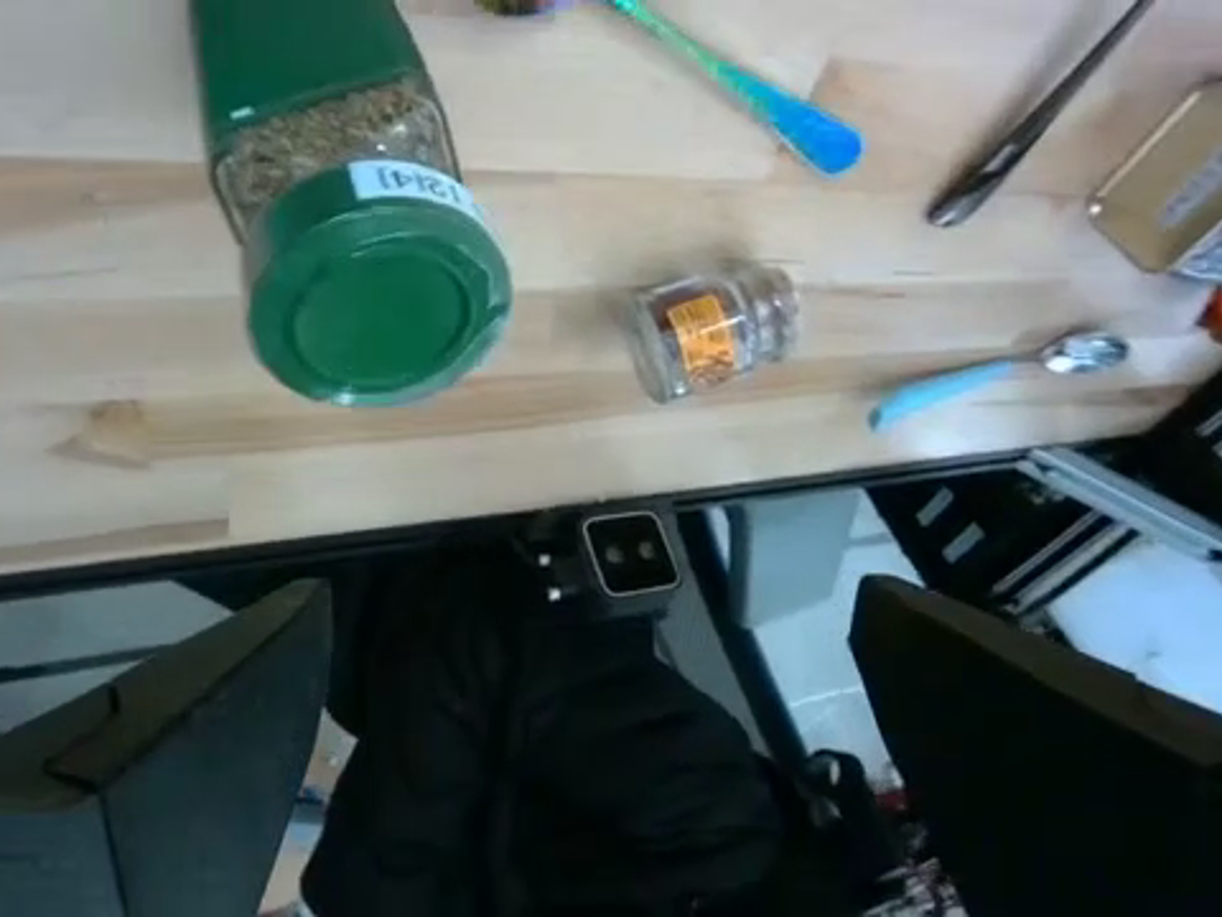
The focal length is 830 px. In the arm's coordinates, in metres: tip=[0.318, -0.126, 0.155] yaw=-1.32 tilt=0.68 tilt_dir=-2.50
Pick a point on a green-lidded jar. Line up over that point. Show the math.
Green-lidded jar: at (375, 266)
Spot straight below the gripper: (480, 306)
Gap right in the picture ~ -0.016 m
Gap up in the picture ~ 0.012 m
Picture right, in the arm's axes = (cos(yaw), sin(yaw)) = (cos(-1.32), sin(-1.32)) = (0.248, -0.969)
Picture up, in the arm's axes = (-sin(yaw), cos(yaw)) = (0.969, 0.248)
Move = gap right * picture right + gap up * picture up = -0.016 * (0.248, -0.969) + 0.012 * (0.969, 0.248) = (0.008, 0.018) m
New position = tip + move = (0.318, -0.126) + (0.008, 0.018) = (0.326, -0.108) m
Distance to move = sqrt(0.008**2 + 0.018**2) = 0.01970 m
Lined up before moving (within 0.02 m)? 0.01970 < 0.02, so yes
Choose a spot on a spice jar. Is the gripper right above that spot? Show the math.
Spice jar: at (714, 319)
Spot straight below the gripper: (480, 306)
Gap right in the picture ~ 0.100 m
Gap up in the picture ~ -0.106 m
Picture right, in the arm's axes = (cos(yaw), sin(yaw)) = (cos(-1.32), sin(-1.32)) = (0.248, -0.969)
Picture up, in the arm's axes = (-sin(yaw), cos(yaw)) = (0.969, 0.248)
Move = gap right * picture right + gap up * picture up = 0.100 * (0.248, -0.969) + (-0.106) * (0.969, 0.248) = (-0.078, -0.123) m
New position = tip + move = (0.318, -0.126) + (-0.078, -0.123) = (0.240, -0.249) m
Distance to move = sqrt((-0.078)**2 + (-0.123)**2) = 0.146 m
Lined up (within 0.02 m)? 0.146 >= 0.02, so no
